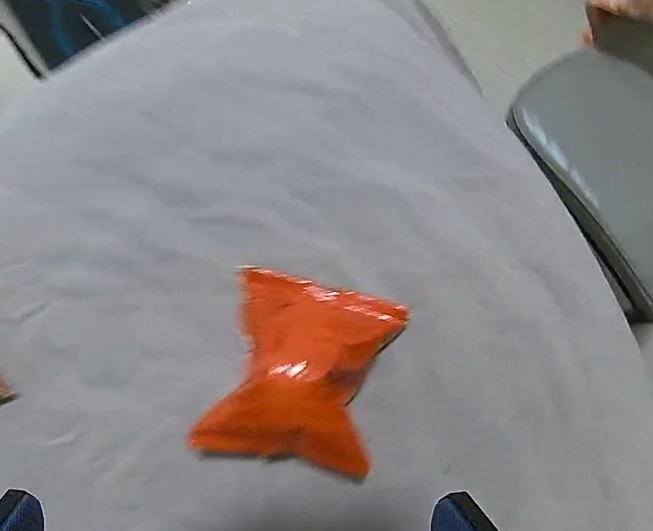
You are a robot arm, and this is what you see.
(1) Could you estimate how far the surface at column 94, row 170 is from the camera (centimeters)? Digits only.
Solution: 25.7
(2) Let me know the depth of the surface at column 623, row 441. I need it in centimeters. Digits only.
Solution: 22.3
(3) How far is the surface at column 486, row 424 from me, looking through this camera (centimeters)? Digits only.
Solution: 22.5
